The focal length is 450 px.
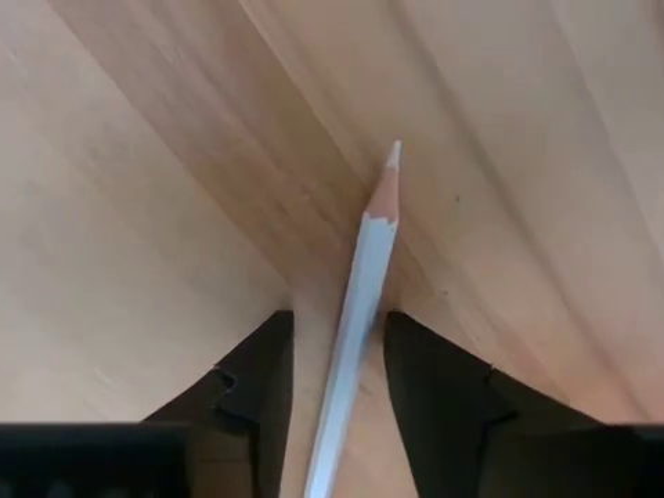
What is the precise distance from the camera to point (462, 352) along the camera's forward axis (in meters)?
0.084

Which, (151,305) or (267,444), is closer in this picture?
(267,444)

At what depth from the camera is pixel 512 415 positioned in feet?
0.203

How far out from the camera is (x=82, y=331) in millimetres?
95

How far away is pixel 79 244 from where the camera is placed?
0.285 ft

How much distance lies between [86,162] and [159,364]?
0.048m

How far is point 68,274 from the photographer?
0.089 metres

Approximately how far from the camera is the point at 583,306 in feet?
0.330

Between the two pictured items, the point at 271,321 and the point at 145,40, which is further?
the point at 271,321

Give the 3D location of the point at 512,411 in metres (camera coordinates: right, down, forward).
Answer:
(0.025, 0.022, 0.063)

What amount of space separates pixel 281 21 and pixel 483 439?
7.0 cm

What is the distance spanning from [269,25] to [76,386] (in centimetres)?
9.0

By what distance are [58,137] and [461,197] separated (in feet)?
0.248

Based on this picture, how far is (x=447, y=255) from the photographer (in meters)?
0.093

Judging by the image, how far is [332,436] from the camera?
0.355 ft

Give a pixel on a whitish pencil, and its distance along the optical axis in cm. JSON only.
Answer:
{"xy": [360, 278], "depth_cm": 9.0}

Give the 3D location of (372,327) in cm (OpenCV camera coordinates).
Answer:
(0.9, 1.7, 9.7)
